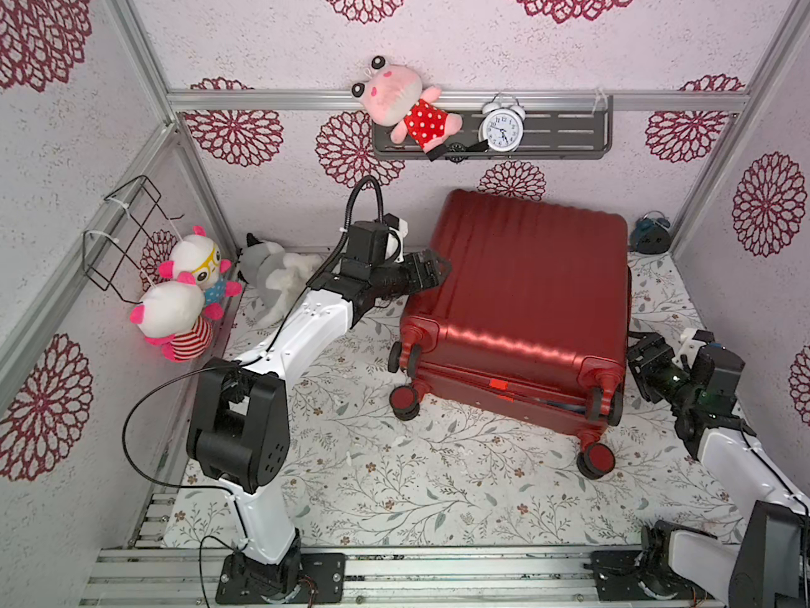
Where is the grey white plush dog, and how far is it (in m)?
(265, 266), 1.076 m
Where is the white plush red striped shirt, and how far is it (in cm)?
(168, 313), 86.7 cm
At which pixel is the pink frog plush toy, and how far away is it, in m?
(400, 101), 0.849 m
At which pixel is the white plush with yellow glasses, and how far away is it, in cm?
(195, 259), 95.2 cm
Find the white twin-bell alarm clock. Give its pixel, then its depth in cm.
(503, 119), 92.1 cm
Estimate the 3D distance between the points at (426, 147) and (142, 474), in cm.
69.6
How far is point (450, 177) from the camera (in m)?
1.13
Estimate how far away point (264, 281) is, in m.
1.04
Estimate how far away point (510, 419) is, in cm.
92.4
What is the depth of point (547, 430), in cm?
91.5
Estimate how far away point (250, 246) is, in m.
1.13
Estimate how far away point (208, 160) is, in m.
1.06
